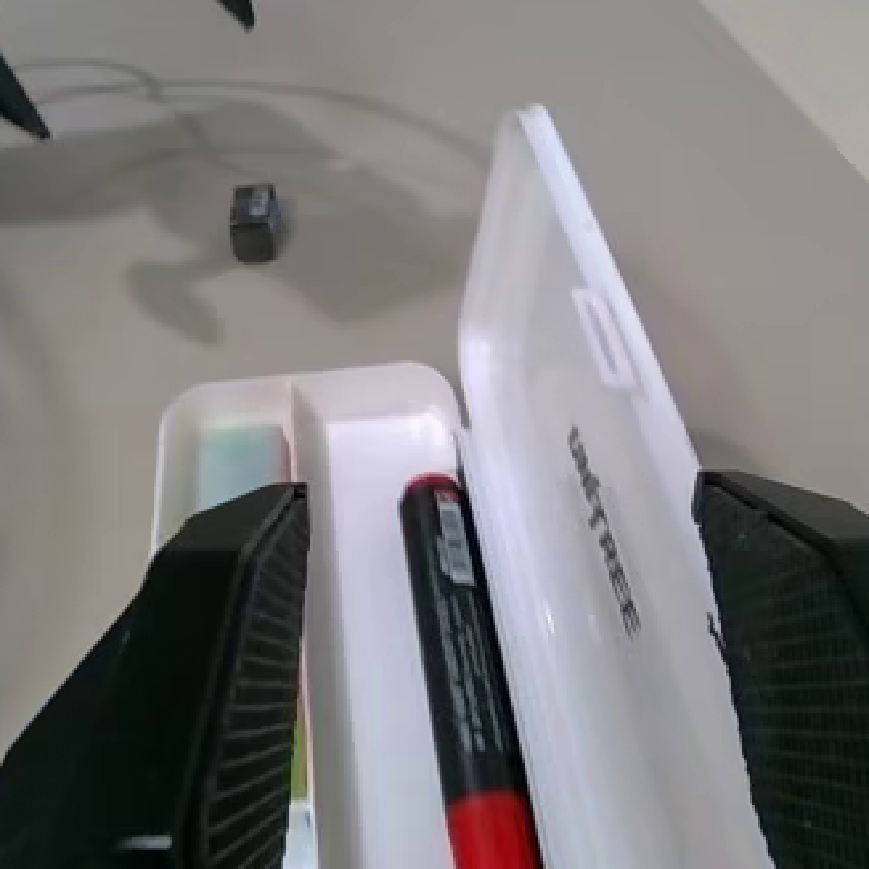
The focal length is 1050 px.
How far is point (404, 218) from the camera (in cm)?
38.7
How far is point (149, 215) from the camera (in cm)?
39.5
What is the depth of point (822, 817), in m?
0.07
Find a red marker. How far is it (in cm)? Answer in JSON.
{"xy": [496, 857], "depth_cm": 20.3}
